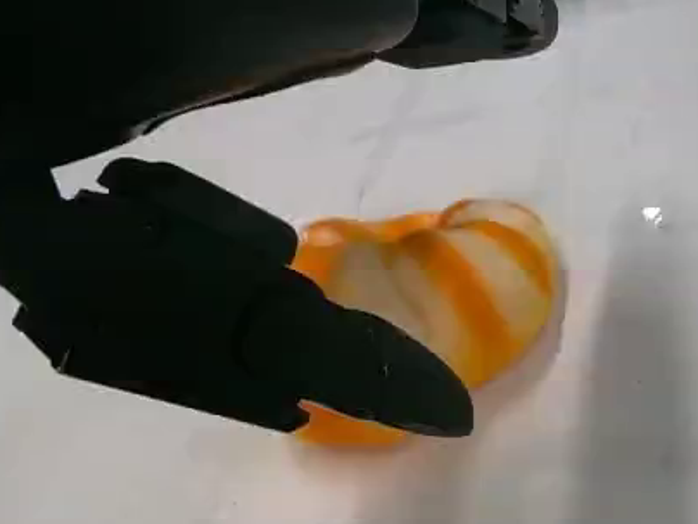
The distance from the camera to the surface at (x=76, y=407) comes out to 29.7 cm.
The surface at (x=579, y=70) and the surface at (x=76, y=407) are 27.9 cm apart.
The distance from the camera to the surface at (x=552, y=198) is 26.7 cm.
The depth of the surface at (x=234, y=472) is 23.3 cm.
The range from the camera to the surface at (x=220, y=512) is 22.3 cm.
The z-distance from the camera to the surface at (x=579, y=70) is 33.2 cm.
